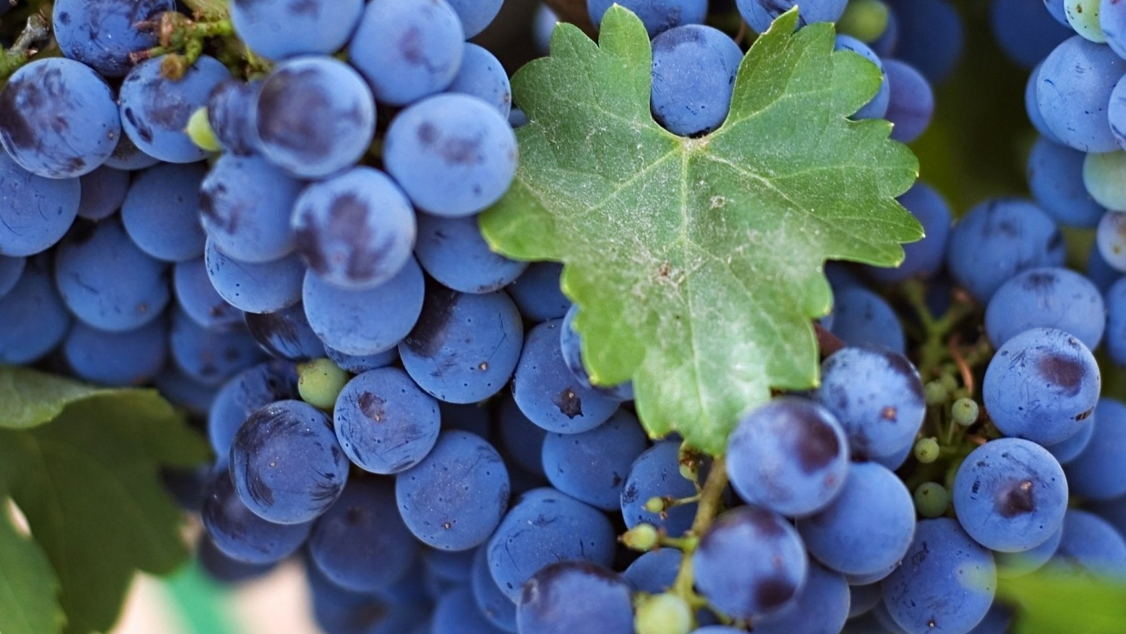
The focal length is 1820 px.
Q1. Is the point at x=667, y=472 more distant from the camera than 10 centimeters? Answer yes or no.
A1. Yes.

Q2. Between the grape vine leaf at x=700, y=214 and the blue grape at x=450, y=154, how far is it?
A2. 3.4 centimeters.

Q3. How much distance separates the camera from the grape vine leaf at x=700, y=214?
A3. 20.3 centimeters.

